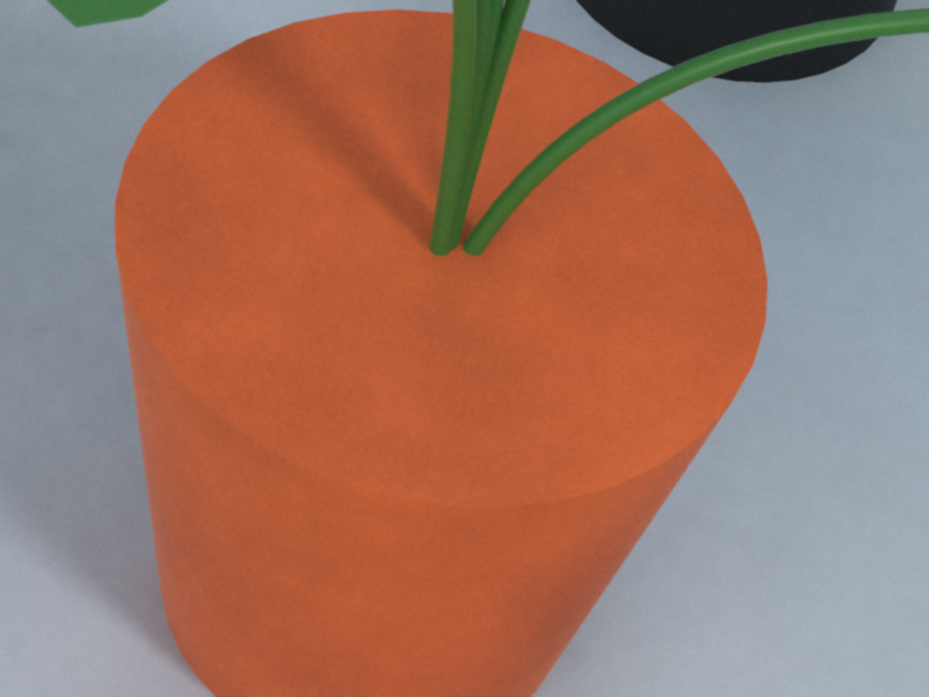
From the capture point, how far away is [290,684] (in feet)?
1.990

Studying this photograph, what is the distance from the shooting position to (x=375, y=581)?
0.563 metres

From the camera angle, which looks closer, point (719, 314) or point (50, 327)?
point (719, 314)

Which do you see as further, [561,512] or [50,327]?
[50,327]

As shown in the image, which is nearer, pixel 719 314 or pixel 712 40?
pixel 719 314

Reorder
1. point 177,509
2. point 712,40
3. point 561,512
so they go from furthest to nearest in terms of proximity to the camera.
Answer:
point 712,40, point 177,509, point 561,512

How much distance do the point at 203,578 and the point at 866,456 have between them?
171mm

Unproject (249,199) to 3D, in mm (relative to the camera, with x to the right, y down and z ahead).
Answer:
(-38, -27, 574)

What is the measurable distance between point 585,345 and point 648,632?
4.43 inches

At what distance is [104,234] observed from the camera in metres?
0.705

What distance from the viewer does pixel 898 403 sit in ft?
2.332

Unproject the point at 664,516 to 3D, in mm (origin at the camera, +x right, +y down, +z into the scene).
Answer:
(42, 35, 680)

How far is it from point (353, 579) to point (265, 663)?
0.048m

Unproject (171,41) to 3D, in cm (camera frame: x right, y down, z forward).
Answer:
(-6.8, -7.1, 74.6)

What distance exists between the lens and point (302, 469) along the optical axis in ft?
1.766

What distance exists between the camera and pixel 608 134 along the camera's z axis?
1.965 feet

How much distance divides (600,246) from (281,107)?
0.064 m

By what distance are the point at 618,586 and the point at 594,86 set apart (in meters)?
0.115

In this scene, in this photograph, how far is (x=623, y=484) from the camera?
1.797 feet

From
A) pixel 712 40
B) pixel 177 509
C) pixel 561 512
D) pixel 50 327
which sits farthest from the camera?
pixel 712 40

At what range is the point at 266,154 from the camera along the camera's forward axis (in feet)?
1.909

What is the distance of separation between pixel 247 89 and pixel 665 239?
81 mm

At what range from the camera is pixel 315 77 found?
59.6 cm
